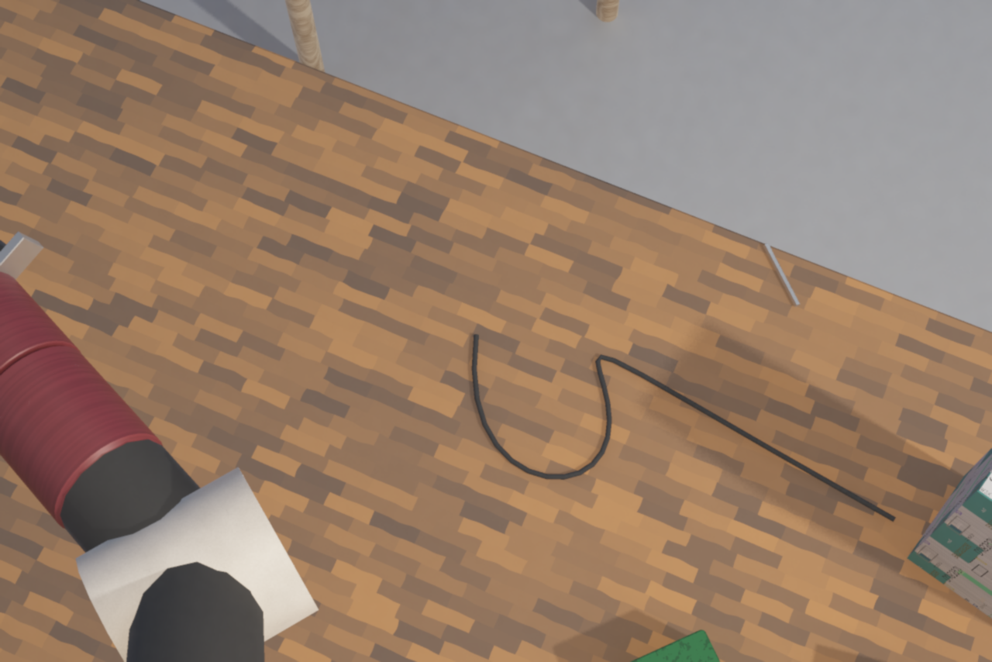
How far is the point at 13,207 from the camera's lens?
1.148 metres

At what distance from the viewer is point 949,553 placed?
3.278 feet

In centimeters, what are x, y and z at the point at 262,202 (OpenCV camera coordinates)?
(-16.3, -9.0, 114.8)

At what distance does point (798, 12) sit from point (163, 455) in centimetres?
148.0

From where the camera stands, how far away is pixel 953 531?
96.7 cm

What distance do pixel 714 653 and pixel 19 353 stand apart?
453 mm

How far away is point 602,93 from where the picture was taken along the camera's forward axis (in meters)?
2.049

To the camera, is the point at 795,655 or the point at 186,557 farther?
the point at 795,655

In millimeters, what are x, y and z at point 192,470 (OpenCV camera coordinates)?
(-200, 92, 1081)

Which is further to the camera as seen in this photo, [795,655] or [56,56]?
[56,56]

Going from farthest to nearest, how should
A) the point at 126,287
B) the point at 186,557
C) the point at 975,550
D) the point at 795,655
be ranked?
the point at 126,287, the point at 795,655, the point at 975,550, the point at 186,557

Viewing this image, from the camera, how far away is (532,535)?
1064 mm

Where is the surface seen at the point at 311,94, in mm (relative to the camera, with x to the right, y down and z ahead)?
(-132, -169, 1177)

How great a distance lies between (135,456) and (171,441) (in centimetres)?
31.0

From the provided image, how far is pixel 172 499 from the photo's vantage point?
76.8cm

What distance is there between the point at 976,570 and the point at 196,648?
20.37 inches

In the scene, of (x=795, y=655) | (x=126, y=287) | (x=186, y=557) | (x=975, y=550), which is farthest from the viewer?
(x=126, y=287)

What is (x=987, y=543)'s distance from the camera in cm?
94.8

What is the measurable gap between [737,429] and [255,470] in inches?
12.55

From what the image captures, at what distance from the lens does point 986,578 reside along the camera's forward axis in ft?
3.256

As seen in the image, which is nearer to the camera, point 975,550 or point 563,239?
point 975,550

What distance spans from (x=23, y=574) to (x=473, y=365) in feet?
1.055

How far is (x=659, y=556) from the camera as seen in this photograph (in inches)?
41.67
